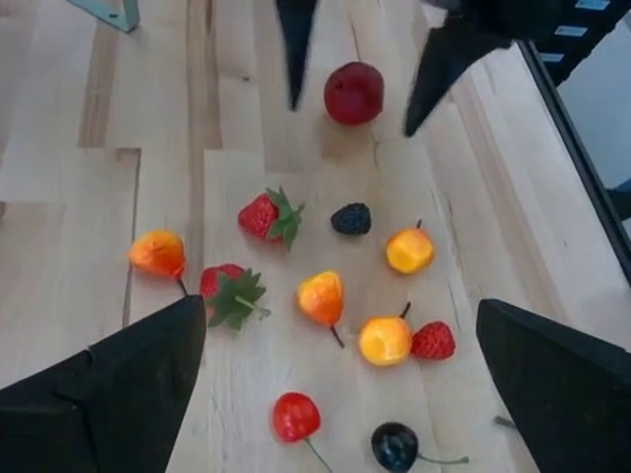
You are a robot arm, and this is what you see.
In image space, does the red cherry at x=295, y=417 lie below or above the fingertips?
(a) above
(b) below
(b)
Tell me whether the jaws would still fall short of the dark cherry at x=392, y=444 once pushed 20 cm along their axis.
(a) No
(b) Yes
(a)
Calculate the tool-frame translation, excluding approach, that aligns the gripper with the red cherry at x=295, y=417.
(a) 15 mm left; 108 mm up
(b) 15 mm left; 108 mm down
(b)
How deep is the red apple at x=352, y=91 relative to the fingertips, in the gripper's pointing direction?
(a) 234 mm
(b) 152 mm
(a)
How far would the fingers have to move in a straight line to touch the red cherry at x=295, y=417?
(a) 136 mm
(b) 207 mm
(a)
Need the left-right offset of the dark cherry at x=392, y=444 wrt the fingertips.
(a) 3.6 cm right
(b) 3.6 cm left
(a)
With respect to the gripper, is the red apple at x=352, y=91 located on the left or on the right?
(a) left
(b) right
(b)
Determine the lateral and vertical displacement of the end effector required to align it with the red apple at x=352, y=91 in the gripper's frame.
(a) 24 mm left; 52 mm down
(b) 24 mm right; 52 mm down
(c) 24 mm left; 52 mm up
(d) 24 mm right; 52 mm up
(d)
